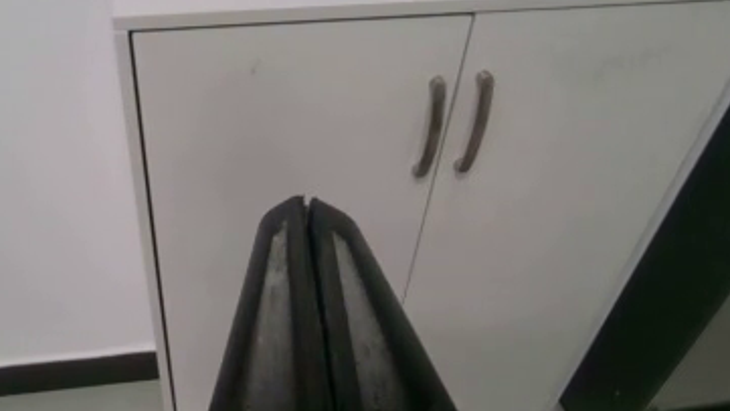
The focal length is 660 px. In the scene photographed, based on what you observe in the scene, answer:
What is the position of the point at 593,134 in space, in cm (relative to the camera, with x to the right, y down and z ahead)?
(19.1, -5.9, 61.0)

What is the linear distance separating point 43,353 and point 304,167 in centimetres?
69.3

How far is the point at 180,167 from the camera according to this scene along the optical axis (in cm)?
48.7

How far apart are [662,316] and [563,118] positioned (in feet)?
1.487

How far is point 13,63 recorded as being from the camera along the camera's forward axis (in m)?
0.685

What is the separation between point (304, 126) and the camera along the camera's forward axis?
0.506m

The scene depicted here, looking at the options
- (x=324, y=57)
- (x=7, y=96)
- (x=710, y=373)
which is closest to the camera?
(x=324, y=57)

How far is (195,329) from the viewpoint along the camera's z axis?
610 mm

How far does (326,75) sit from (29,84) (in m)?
0.413

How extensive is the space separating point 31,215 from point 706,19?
750 millimetres

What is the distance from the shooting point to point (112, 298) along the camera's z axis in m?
0.949

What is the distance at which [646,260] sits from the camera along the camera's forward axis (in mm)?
936

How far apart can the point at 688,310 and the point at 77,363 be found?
0.869 m

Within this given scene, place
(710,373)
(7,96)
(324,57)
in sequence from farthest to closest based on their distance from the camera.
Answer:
(710,373)
(7,96)
(324,57)

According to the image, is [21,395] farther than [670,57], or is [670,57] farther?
[21,395]

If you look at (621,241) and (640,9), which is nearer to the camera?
(640,9)

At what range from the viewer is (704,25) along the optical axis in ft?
1.867

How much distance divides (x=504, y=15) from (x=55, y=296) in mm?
734

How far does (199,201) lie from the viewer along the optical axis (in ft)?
1.687

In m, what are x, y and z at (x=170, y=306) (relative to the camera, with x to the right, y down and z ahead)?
(-0.175, 0.091, 0.577)

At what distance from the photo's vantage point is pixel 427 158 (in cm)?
56.1

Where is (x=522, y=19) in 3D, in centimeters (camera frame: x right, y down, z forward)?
(11.0, -13.3, 51.2)

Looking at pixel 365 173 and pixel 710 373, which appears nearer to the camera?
pixel 365 173
